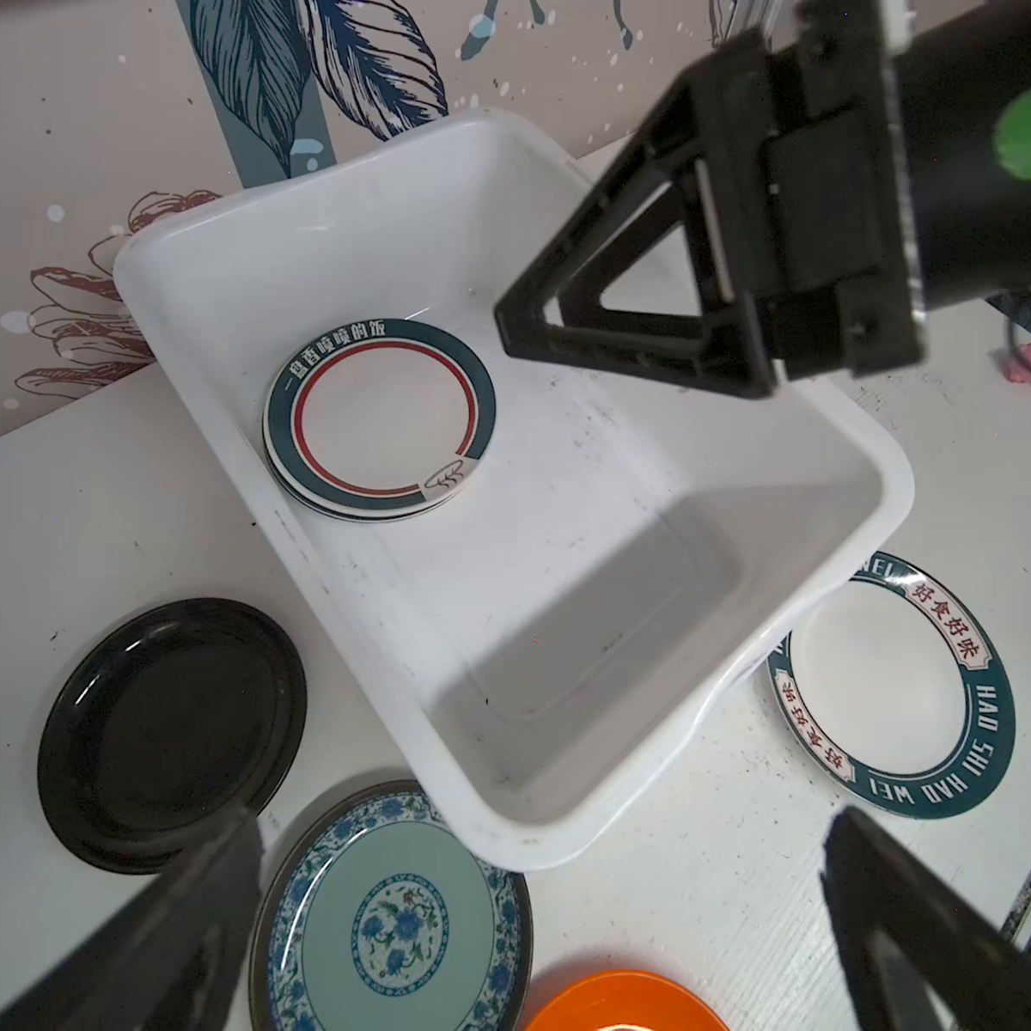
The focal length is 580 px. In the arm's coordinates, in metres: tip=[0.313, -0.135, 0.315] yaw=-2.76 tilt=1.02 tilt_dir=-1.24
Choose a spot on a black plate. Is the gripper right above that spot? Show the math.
Black plate: at (173, 732)
Going straight down, the gripper lands at: (505, 865)
Error right in the picture: about -0.207 m
Error up in the picture: about 0.072 m
Picture right, in the arm's axes = (cos(yaw), sin(yaw)) = (cos(-2.76), sin(-2.76)) = (-0.928, -0.372)
Picture up, in the arm's axes = (-sin(yaw), cos(yaw)) = (0.372, -0.928)
Move = error right * picture right + error up * picture up = -0.207 * (-0.928, -0.372) + 0.072 * (0.372, -0.928) = (0.219, 0.010) m
New position = tip + move = (0.313, -0.135) + (0.219, 0.010) = (0.532, -0.125) m
Distance to move = sqrt(0.219^2 + 0.010^2) = 0.219 m
Lined up (within 0.02 m)? 0.219 >= 0.02, so no
